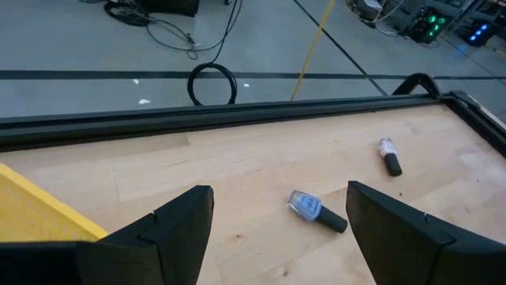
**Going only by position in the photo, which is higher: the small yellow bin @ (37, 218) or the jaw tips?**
the jaw tips

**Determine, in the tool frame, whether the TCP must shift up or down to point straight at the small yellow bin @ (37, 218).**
down

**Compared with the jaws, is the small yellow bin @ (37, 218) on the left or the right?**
left

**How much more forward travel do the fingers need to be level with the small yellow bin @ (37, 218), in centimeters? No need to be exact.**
4 cm

